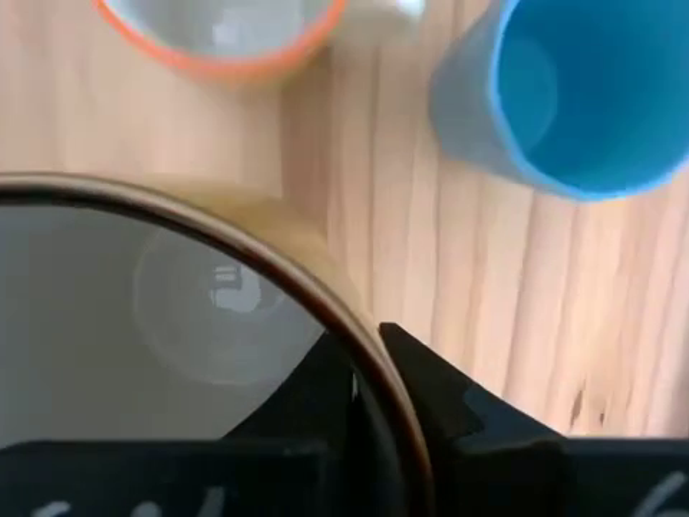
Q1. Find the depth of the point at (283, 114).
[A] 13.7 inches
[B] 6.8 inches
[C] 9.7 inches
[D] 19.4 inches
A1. C

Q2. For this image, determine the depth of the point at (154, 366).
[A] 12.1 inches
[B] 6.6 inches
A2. B

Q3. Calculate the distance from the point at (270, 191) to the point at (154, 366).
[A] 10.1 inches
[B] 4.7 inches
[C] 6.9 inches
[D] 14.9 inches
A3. B

